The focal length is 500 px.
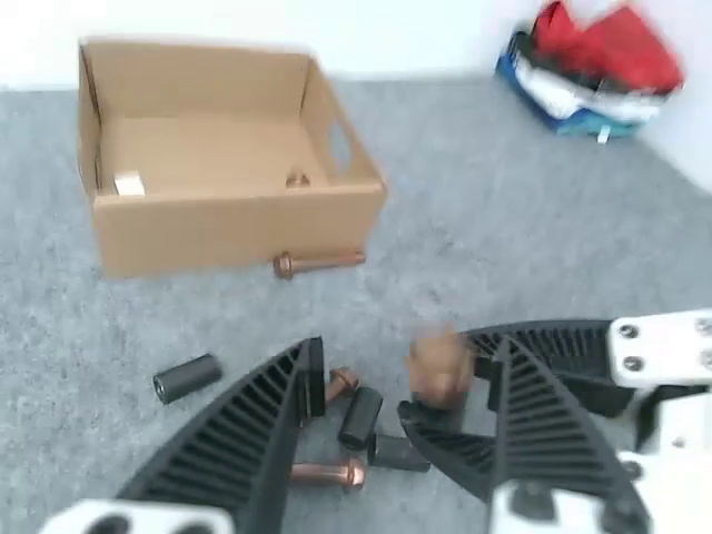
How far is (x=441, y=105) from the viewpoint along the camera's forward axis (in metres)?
0.60

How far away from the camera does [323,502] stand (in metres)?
0.27

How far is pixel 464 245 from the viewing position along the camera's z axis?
1.455ft

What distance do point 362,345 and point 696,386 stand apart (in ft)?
0.76

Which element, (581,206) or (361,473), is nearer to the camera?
(361,473)

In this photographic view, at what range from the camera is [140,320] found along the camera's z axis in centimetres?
31.6

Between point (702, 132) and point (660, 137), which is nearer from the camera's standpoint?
point (702, 132)

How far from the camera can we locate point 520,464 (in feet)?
0.27

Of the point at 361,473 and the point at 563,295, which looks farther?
the point at 563,295

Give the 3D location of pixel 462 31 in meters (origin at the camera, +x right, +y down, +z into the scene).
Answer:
(0.134, -0.293, 0.626)

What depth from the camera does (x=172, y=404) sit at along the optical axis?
28.8 centimetres

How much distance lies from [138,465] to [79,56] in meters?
0.30

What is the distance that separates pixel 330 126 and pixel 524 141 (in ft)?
0.90

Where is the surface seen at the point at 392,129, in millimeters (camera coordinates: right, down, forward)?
(41, -148, 538)

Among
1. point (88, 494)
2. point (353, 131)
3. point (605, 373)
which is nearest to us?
point (605, 373)

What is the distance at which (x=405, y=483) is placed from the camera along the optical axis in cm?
29.3

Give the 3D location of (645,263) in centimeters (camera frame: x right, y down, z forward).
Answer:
(28.8, -0.4, 49.7)

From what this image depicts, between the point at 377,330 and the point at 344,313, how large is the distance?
2.7 cm

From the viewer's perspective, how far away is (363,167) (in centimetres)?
38.9

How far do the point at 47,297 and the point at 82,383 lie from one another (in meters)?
0.07

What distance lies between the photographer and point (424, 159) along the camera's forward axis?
0.52 metres

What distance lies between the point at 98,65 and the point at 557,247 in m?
0.43

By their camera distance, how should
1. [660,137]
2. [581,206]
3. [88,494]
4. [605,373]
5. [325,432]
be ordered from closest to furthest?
1. [605,373]
2. [88,494]
3. [325,432]
4. [581,206]
5. [660,137]
